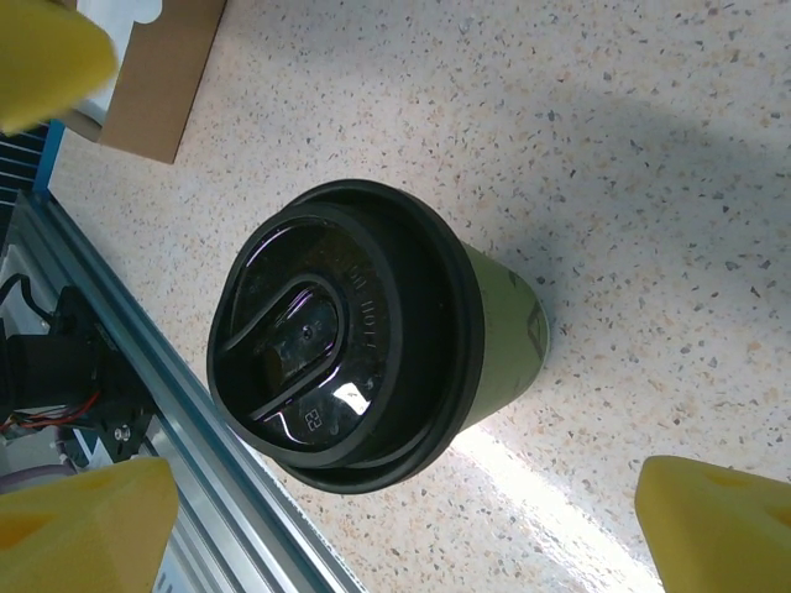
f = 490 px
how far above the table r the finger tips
I'd estimate 13.2 centimetres.

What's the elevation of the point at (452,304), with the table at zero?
Its height is 10.7 centimetres.

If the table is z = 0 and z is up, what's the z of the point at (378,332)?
Its height is 12.1 centimetres.

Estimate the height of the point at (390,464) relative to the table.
Its height is 11.1 centimetres.

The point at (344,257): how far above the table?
Its height is 12.1 centimetres.

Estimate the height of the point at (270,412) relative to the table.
It's 12.2 centimetres up.

